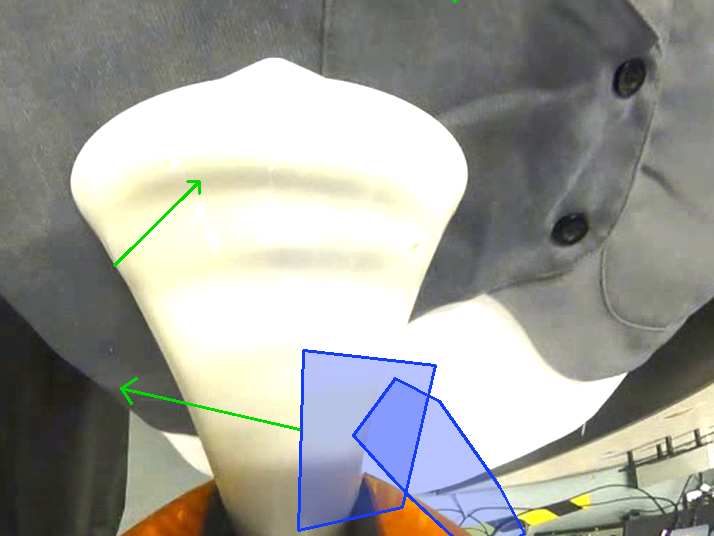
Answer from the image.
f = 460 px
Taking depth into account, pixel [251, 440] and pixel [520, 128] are 128 mm apart.
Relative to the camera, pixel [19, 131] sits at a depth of 98 mm.
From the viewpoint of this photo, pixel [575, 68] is 113 mm away.
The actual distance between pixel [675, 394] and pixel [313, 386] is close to 375 mm.
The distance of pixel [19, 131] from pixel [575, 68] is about 159 mm.
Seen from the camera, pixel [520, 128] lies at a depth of 130 mm.
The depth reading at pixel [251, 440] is 110 mm.
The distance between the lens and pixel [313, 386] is 115 mm.
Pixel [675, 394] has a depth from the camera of 325 mm.
